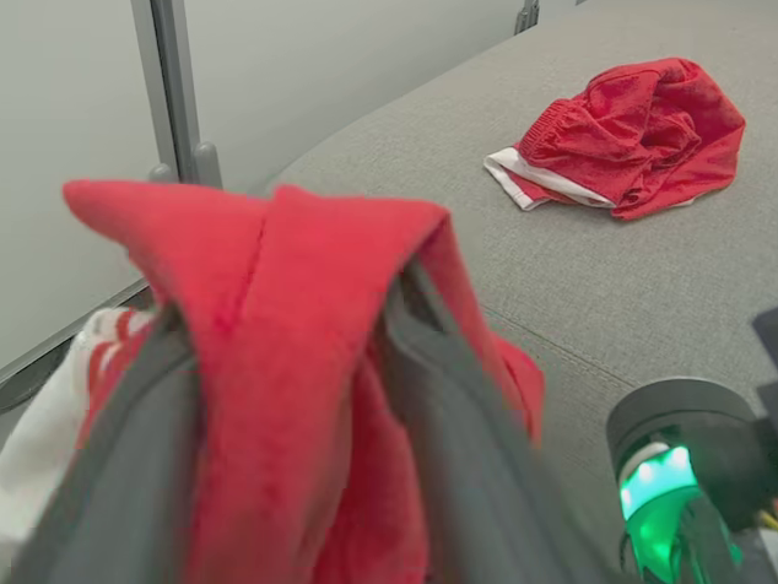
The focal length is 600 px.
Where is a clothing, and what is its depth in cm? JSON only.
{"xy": [627, 147], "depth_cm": 46.0}
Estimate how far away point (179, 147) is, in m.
0.85
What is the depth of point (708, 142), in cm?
51.6
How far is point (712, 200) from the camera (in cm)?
50.3
